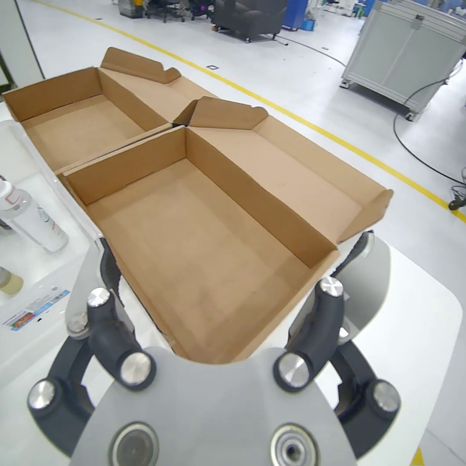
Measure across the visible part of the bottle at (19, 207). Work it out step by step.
True size ≈ 4.0 cm
Opposite edges: (5, 222), (31, 197)
Size in the image = √((31 - 5)² + (222 - 197)²) = 36 px
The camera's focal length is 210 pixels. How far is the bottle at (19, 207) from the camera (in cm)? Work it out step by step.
Depth = focal length × true size / size in the image = 210 × 4.0 / 36 = 23.3 cm
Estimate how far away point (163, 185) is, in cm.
38.5
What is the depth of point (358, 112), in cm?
207.8
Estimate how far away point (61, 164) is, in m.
0.390
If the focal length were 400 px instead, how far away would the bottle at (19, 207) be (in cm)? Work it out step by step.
Depth = focal length × true size / size in the image = 400 × 4.0 / 36 = 44.4 cm
